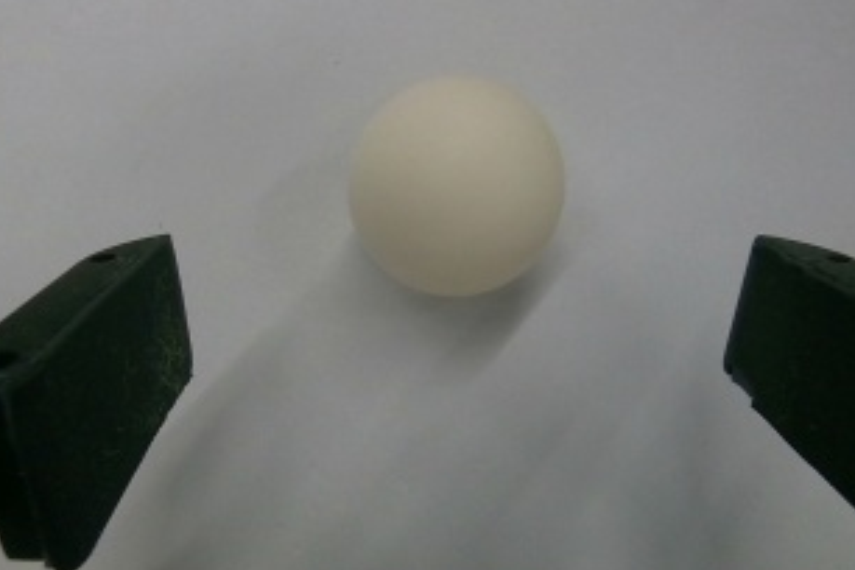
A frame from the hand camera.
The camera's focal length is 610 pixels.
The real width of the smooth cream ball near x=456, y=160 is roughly 4 cm.
